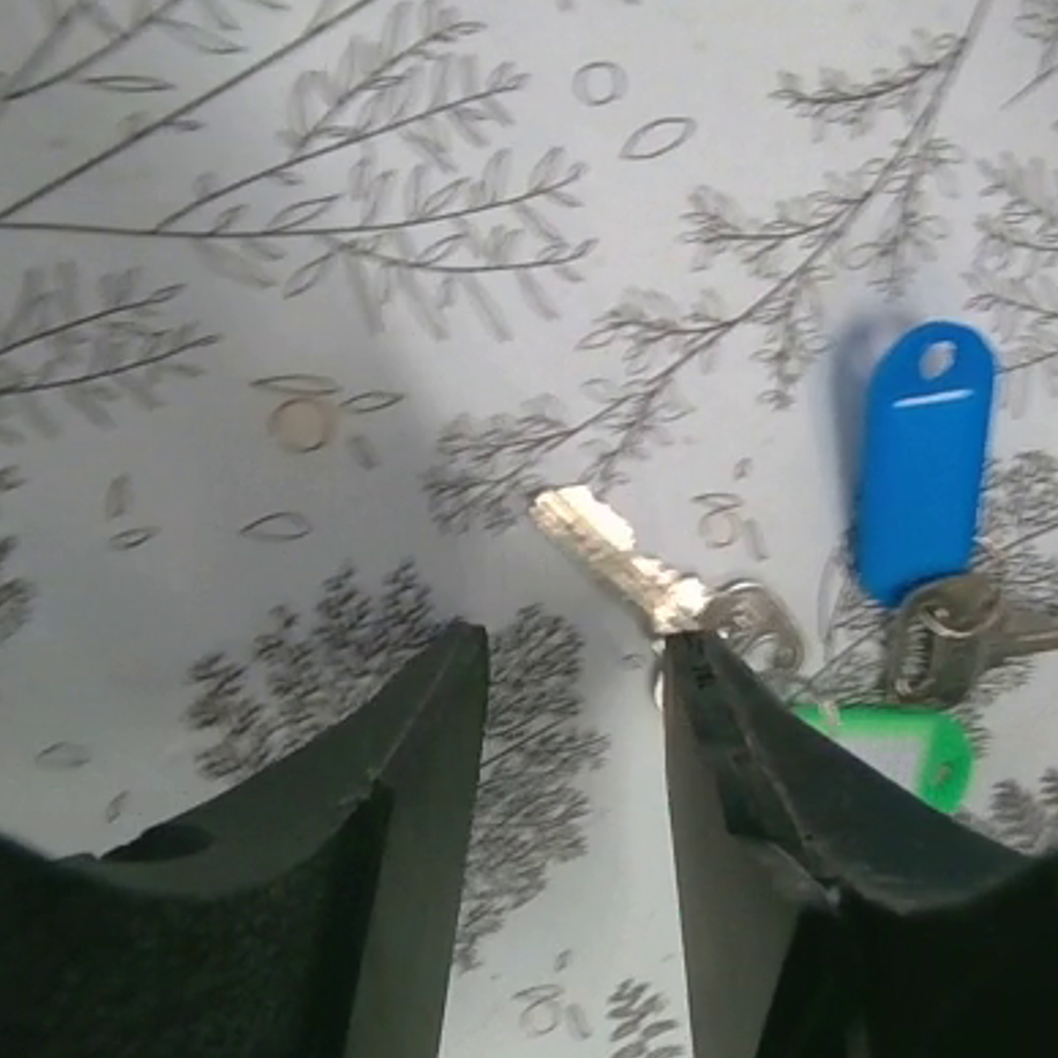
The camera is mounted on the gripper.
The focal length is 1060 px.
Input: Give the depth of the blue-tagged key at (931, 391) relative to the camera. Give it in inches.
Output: Its depth is about 6 inches.
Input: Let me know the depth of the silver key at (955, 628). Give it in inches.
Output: 7 inches from the camera.
